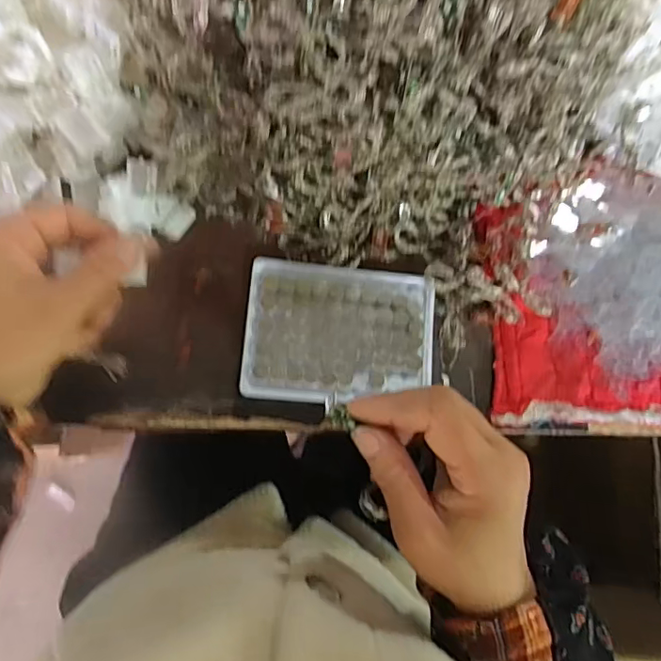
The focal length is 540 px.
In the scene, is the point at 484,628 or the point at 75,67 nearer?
the point at 484,628

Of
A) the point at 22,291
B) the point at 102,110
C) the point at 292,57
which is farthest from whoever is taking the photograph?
the point at 102,110

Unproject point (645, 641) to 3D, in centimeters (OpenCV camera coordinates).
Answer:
(41.1, 40.6, 69.4)

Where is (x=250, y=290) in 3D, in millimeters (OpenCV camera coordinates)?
(-55, -28, 375)

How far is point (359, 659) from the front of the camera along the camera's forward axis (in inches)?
10.14

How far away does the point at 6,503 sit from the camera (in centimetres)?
26.7

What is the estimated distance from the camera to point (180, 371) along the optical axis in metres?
0.37

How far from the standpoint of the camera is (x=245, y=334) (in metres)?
0.37

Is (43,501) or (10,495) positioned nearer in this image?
(10,495)

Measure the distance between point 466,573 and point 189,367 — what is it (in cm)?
22.2

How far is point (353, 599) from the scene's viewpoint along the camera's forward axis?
0.33 meters

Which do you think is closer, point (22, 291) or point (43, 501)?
point (22, 291)

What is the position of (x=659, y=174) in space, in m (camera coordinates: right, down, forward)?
(0.265, -0.126, 0.432)

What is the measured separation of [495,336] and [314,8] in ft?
0.81

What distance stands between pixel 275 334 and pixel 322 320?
34mm

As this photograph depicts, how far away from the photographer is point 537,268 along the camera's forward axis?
0.41 m

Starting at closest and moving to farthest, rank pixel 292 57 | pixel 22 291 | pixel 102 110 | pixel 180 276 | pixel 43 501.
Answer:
pixel 22 291, pixel 292 57, pixel 102 110, pixel 180 276, pixel 43 501

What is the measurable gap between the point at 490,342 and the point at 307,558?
0.20 meters

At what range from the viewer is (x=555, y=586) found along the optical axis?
0.29 m

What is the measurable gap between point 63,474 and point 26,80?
2.768ft

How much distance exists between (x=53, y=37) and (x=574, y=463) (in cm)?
95.8

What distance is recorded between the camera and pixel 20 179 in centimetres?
34.3

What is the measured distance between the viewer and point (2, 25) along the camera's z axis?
30.2 centimetres
